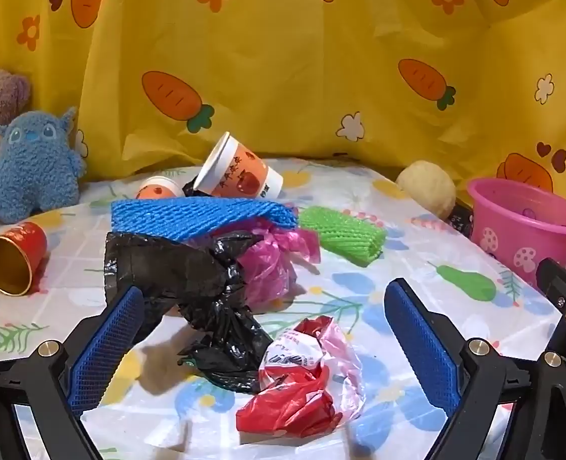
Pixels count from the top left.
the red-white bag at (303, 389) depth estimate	163 mm.
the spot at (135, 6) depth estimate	381 mm.
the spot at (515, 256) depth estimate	330 mm.
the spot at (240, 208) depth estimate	263 mm.
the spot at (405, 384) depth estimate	208 mm.
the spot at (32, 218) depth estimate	367 mm.
